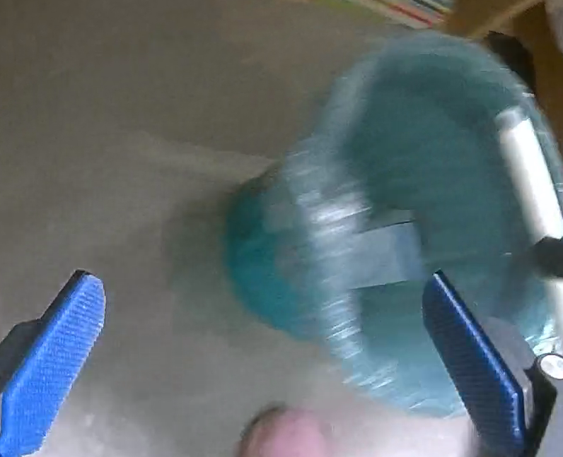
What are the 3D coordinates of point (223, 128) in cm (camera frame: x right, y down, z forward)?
(-6.5, -11.3, 48.3)

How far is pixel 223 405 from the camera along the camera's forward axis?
456 mm

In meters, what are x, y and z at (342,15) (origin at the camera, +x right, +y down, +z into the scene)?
(0.090, -0.298, 0.561)

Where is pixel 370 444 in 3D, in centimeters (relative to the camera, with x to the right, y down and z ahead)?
(11.8, 28.9, 52.0)

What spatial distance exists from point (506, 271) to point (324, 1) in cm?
42.2

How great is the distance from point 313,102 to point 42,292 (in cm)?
38.8

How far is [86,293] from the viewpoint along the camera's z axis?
99 mm

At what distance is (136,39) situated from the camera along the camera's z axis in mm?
448

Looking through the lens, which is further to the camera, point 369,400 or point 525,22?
point 525,22

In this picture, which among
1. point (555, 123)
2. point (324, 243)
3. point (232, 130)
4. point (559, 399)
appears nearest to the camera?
point (559, 399)

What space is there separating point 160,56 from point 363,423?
0.515 metres

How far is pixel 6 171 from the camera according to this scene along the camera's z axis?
15.13 inches

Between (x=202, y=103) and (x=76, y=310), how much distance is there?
0.416 meters

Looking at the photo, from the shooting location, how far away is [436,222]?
0.420 meters

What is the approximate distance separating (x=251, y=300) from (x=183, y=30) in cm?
32.3

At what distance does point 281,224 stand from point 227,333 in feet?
0.882

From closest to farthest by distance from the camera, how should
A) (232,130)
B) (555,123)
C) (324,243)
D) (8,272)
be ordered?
(324,243) < (8,272) < (232,130) < (555,123)

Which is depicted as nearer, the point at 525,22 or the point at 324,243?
the point at 324,243

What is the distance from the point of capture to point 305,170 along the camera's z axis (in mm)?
211

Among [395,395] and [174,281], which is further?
[174,281]

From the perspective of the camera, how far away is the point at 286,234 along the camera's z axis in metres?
0.229

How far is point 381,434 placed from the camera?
52.7cm

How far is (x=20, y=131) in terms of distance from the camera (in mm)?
392
